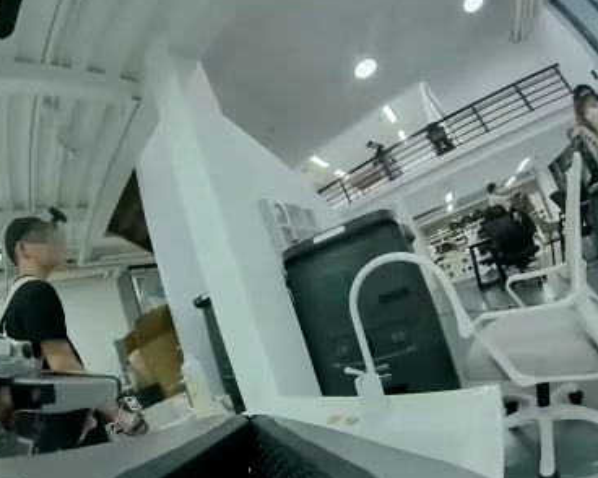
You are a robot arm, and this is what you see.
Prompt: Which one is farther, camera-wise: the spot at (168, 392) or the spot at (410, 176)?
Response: The spot at (410, 176) is further.

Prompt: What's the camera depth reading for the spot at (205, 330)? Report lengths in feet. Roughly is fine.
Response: 5ft.

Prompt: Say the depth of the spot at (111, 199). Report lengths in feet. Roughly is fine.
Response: It's about 7ft away.

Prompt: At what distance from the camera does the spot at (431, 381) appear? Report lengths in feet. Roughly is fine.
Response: It's roughly 3ft from the lens.

